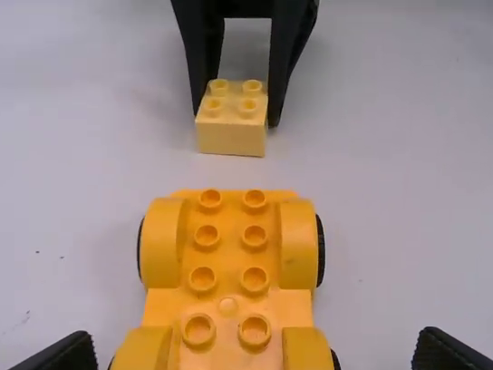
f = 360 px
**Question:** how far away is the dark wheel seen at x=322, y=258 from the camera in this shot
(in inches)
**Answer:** Depth: 4.7 in.

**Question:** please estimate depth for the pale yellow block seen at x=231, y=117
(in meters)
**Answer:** That's 0.161 m.

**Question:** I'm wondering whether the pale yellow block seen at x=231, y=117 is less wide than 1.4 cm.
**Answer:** no

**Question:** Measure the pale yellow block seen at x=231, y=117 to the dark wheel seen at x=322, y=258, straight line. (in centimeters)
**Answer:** Best guess: 8.0 cm.

